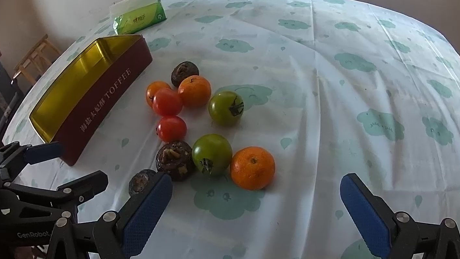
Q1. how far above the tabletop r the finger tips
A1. The drop is 50 mm.

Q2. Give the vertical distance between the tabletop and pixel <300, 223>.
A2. Its height is 0 mm.

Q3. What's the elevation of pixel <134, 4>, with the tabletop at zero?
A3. It's 71 mm up.

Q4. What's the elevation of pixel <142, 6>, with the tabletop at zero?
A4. It's 59 mm up.

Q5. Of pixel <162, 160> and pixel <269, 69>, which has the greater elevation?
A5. Pixel <162, 160> is higher.

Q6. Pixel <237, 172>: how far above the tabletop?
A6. Its height is 23 mm.

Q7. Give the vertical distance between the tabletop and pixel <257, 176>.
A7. Its height is 24 mm.

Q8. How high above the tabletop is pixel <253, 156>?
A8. It's 27 mm up.

